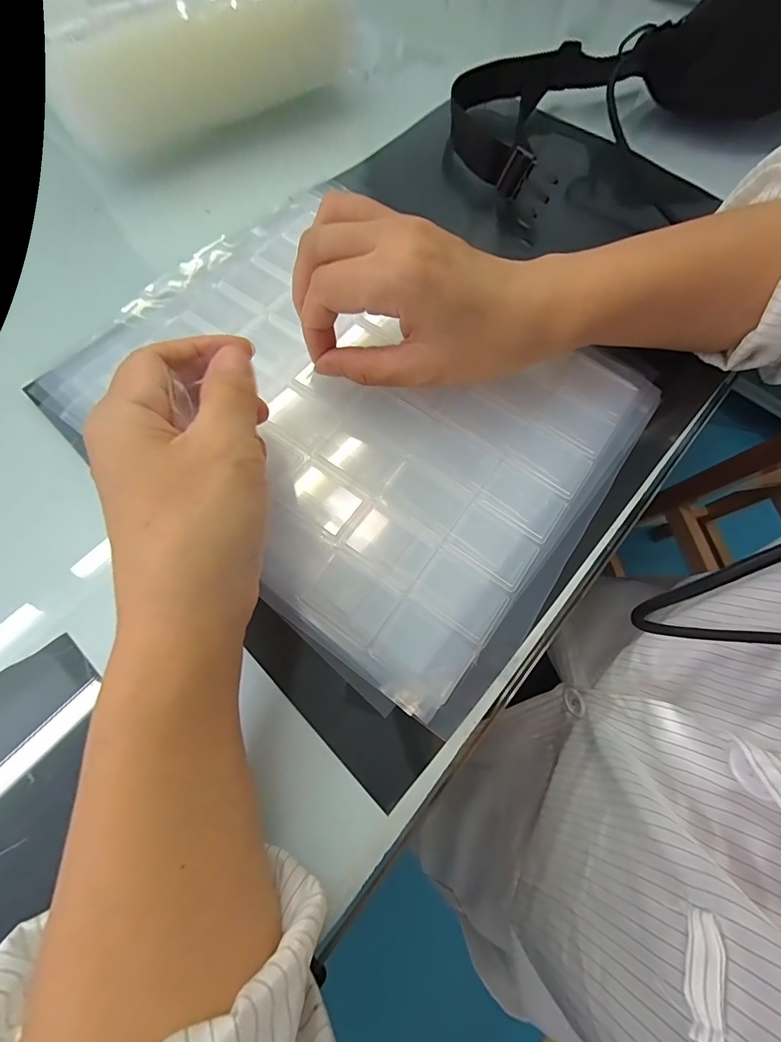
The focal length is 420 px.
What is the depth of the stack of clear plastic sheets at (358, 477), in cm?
24.3
